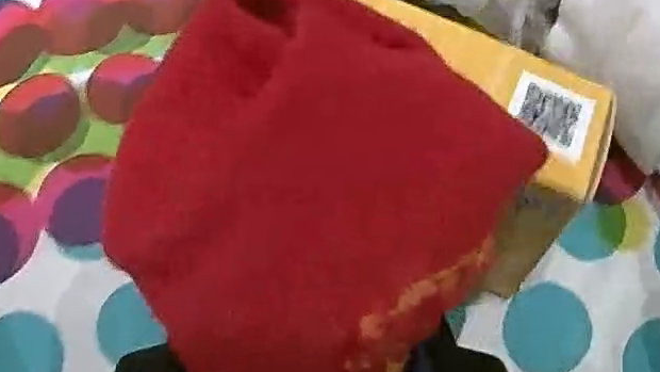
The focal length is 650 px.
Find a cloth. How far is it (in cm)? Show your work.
Pixel: (294, 291)
Edges: (175, 354), (421, 38)
Apparent size = √((421 − 175)² + (354 − 38)²) = 400 px
Physical size ≈ 5.7 cm
Distance from the camera = focal length × physical size / apparent size = 650 × 5.7 / 400 = 9.3 cm
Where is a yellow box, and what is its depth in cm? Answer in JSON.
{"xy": [542, 94], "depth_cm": 12.7}
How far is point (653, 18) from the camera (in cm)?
14.6
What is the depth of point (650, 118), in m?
0.15
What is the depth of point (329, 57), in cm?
8.2
